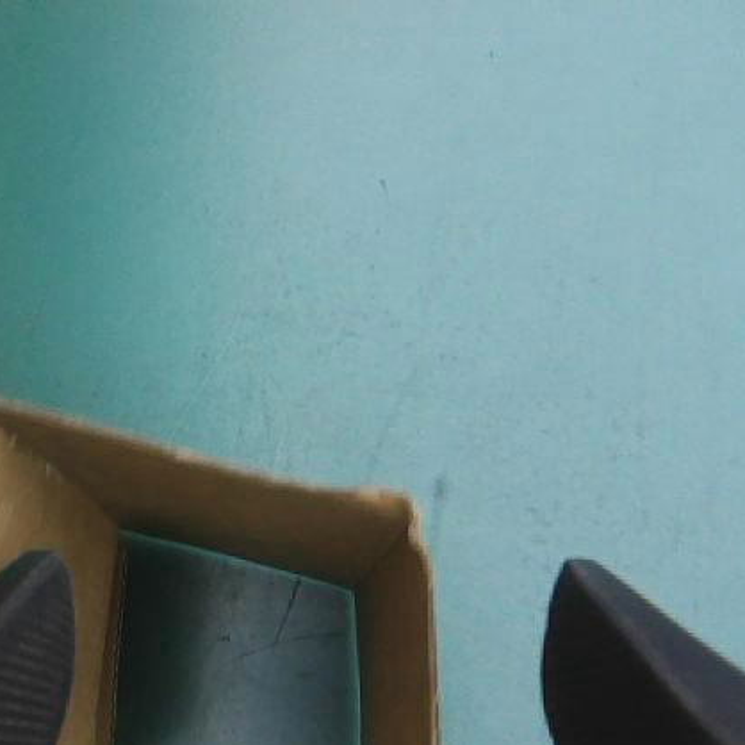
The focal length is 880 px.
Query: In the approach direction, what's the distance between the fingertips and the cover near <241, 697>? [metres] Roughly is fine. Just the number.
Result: 0.19
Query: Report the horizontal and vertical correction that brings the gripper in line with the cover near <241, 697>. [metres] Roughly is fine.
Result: left 0.03, down 0.17
